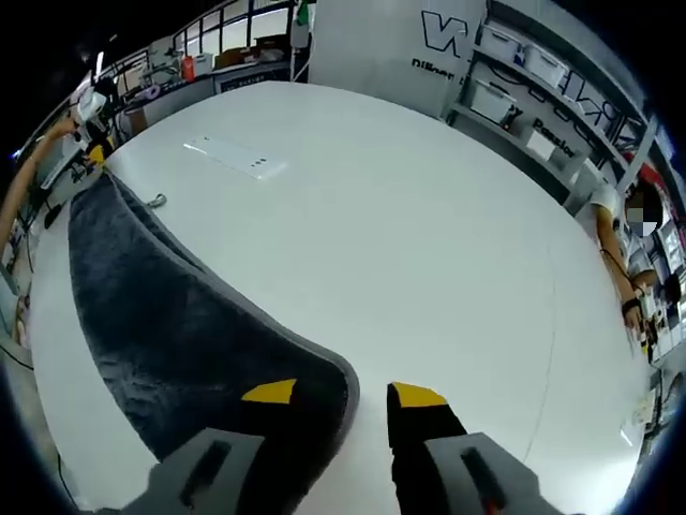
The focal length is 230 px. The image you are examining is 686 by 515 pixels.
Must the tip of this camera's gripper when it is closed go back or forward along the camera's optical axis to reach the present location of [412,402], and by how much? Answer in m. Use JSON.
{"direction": "back", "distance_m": 0.044}

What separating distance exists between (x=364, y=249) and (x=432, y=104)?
6.823 ft

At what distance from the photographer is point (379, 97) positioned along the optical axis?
164.8cm

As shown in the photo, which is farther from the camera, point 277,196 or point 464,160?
point 464,160

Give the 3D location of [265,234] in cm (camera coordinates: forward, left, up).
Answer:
(22.2, 8.2, 4.3)

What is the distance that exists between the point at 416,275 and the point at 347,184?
0.501 feet

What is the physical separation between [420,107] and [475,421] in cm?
223.2

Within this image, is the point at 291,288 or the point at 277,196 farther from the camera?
the point at 277,196

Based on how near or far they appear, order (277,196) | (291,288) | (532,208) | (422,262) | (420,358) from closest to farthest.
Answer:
1. (420,358)
2. (291,288)
3. (422,262)
4. (277,196)
5. (532,208)

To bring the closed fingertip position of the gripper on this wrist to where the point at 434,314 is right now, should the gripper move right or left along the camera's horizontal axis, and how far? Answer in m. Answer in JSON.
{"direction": "right", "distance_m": 0.071}

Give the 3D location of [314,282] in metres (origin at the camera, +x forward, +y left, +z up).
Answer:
(0.199, 0.027, -0.006)

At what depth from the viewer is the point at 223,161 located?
29.5 cm

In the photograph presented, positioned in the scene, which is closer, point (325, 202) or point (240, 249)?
point (240, 249)

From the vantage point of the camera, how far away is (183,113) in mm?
487

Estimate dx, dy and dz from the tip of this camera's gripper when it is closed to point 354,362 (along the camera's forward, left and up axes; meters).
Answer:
(0.037, 0.004, -0.011)

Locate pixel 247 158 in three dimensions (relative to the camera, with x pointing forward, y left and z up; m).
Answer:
(0.301, 0.155, 0.188)

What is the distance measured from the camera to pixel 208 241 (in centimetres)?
21.0

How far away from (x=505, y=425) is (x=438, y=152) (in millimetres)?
471

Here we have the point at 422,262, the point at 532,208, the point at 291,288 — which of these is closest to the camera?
the point at 291,288

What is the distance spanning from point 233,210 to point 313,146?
188 millimetres

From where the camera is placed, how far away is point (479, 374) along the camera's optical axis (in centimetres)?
16.5

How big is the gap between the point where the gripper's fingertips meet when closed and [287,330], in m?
0.068

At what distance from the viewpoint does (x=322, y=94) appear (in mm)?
556

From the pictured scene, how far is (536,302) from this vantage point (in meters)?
0.216

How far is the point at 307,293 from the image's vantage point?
0.193 metres

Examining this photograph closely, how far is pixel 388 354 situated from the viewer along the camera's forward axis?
0.562 feet

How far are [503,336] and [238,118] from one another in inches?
25.81
